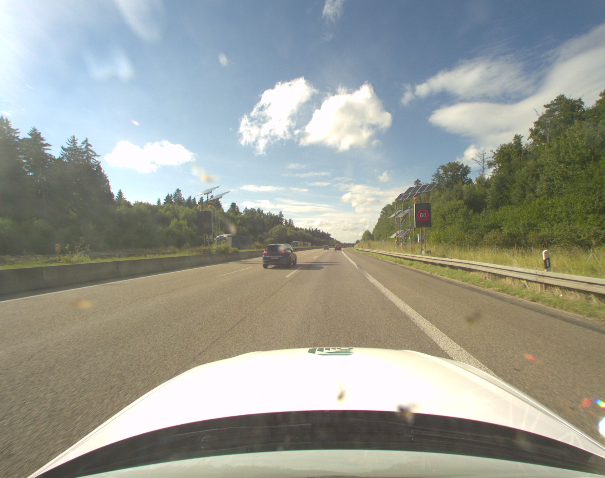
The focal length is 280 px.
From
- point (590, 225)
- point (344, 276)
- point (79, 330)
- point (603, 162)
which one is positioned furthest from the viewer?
point (603, 162)

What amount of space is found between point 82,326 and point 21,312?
2.77 meters

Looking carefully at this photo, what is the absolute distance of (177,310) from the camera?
22.7 ft

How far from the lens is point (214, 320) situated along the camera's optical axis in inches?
230

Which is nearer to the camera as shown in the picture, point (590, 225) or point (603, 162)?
point (590, 225)

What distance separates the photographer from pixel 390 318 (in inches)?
219

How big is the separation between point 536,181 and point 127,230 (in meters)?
90.0

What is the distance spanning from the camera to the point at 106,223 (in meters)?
81.6

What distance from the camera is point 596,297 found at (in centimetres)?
548

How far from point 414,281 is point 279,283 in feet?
18.1

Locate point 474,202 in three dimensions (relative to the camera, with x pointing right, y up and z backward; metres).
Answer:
(38.11, 7.84, -57.33)

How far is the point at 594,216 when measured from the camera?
21.0 meters

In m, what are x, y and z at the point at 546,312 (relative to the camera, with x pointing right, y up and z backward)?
(5.51, -1.63, -5.68)

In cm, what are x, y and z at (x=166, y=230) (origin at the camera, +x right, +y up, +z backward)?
(-3768, 232, -8166)

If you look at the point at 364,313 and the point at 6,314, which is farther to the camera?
the point at 6,314

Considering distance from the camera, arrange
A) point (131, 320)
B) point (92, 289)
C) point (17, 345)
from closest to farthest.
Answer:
point (17, 345) < point (131, 320) < point (92, 289)

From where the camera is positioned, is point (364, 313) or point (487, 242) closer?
point (364, 313)

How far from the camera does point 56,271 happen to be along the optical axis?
11.6m

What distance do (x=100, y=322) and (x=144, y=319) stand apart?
0.80 meters

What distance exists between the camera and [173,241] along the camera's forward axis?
8015 centimetres

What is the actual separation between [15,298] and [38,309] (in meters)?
2.90

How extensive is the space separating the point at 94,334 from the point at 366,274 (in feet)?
36.3

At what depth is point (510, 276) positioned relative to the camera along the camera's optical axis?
826cm
